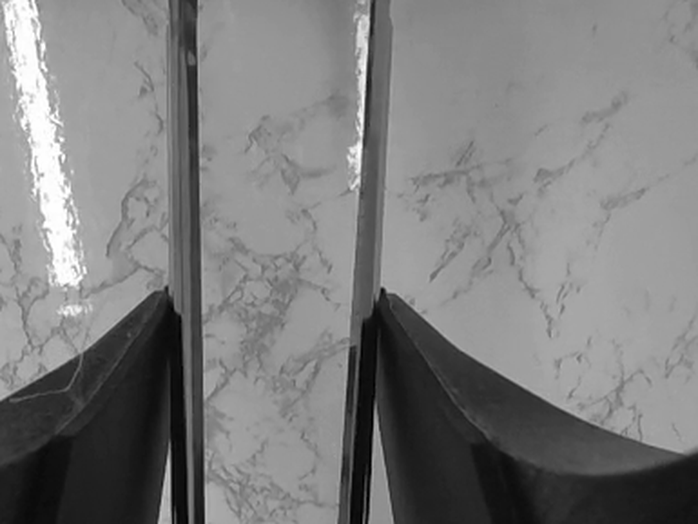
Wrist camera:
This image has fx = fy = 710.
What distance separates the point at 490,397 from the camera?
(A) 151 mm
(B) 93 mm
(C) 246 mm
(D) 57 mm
B
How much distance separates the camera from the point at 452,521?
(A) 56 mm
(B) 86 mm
B
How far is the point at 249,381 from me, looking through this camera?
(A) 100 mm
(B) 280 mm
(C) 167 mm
B
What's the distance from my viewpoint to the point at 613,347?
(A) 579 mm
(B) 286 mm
B
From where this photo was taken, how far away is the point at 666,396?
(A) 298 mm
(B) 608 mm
A
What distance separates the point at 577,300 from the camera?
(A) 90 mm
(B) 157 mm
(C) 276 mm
C
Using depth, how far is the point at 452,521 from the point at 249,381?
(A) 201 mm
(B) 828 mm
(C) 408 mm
A
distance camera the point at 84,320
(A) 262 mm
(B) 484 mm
A
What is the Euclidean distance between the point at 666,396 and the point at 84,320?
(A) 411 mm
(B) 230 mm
B
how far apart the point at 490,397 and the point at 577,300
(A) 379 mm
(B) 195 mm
B
